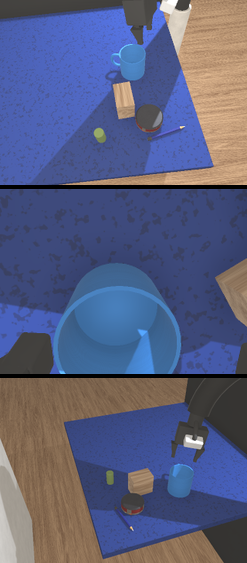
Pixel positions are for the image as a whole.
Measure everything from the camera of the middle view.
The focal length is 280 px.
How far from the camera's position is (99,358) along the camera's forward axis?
26.4 centimetres

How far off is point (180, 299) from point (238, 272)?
64 millimetres

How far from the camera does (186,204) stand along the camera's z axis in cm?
27.1

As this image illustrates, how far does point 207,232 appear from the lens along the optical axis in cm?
27.8

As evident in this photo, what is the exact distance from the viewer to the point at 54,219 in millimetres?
269

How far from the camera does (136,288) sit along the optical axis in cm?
19.1

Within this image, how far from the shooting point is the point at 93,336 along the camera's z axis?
293 mm

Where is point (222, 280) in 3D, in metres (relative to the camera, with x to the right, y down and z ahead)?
(0.097, -0.001, 0.272)

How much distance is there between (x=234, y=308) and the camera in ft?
0.935

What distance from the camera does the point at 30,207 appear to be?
26.6 cm

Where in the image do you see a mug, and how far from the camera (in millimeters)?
(116, 338), 295 millimeters

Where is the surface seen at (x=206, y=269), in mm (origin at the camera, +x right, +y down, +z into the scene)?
(86, -12, 286)
